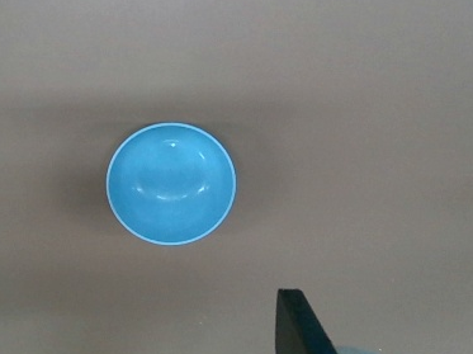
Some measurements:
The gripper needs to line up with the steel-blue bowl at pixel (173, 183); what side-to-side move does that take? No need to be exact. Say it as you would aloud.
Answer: Right two centimetres
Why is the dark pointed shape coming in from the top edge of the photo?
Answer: It actually comes in from the bottom edge, not the top.
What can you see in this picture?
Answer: A round, shiny blue bowl sits on a plain grayish-brown surface, with a dark pointed shape poking in at the bottom edge.
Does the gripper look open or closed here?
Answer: Can't tell from this view
